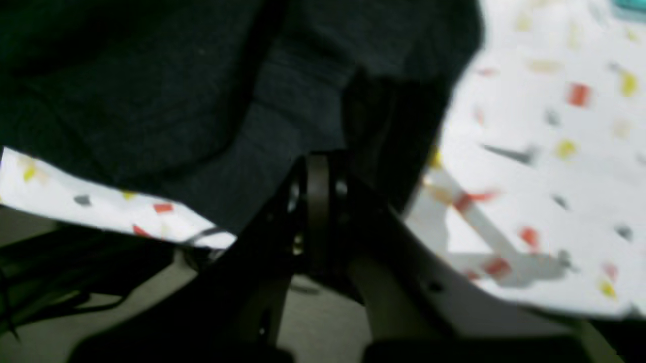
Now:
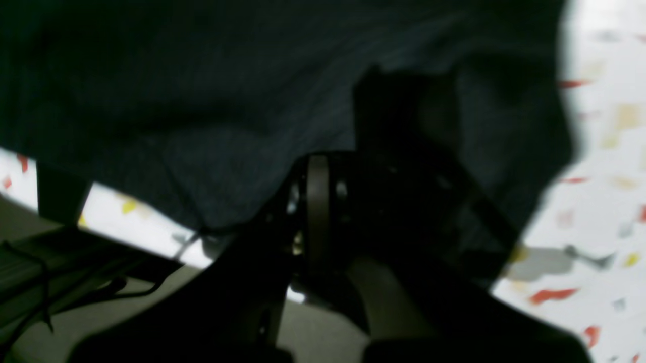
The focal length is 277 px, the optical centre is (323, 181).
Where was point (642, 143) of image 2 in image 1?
[561, 20]
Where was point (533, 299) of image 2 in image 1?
[472, 201]
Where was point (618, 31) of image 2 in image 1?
out of view
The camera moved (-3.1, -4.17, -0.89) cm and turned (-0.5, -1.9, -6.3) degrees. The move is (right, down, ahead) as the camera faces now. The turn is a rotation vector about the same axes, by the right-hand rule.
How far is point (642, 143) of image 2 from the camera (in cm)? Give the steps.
Match in image 1: (561, 20)
Lens distortion: too large to triangulate
Depth by eye: about 12.3 cm
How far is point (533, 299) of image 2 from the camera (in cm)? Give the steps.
Match in image 1: (472, 201)
Lens distortion: small
Corrected for the turn = (472, 201) rotated by (0.5, 1.9, 6.3) degrees = (481, 216)
Parallax in y = 216 - 299 = -83 px
Pixels from centre = 216 - 181 = 35 px
Depth = (focal length * move down - pixels from centre * move ahead) / parallax = (277 * (-4.17) - 35 * (-0.89)) / (-83) = (-1155.09 - (-31.15)) / (-83) = -1123.94 / (-83) = 13.5 cm
